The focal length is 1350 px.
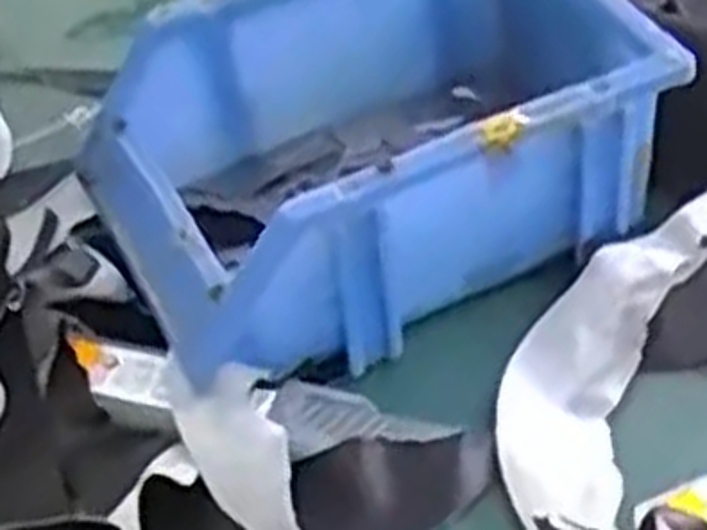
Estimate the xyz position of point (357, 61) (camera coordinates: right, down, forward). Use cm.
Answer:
(0.1, -7.6, 51.1)

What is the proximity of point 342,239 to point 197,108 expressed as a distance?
109 mm

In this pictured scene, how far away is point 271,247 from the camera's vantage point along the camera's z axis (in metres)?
0.40

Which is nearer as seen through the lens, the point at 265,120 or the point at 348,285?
the point at 348,285

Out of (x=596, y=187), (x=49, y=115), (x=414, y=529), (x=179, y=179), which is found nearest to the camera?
(x=414, y=529)

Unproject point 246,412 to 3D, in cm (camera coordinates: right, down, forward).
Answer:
(-3.3, 4.6, 42.0)

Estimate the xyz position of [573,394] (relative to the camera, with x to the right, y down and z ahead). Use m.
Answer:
(0.070, 0.041, 0.430)

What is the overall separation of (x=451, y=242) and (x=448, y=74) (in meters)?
0.12

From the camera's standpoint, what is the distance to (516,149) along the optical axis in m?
0.42

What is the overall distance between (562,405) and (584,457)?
2.4 centimetres

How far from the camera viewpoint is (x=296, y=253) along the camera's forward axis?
40.0 centimetres

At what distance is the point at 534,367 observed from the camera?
1.438 feet

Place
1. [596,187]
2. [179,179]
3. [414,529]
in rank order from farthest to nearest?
1. [179,179]
2. [596,187]
3. [414,529]

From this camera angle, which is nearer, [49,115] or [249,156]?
[249,156]

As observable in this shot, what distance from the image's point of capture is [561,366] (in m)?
0.43

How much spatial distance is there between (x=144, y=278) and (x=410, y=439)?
10.2 cm

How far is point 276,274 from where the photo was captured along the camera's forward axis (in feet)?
1.32

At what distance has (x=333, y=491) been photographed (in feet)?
1.31

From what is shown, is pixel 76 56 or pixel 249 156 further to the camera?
pixel 76 56

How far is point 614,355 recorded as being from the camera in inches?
17.02

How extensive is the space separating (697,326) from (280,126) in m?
0.17

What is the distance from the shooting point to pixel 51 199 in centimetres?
51.8
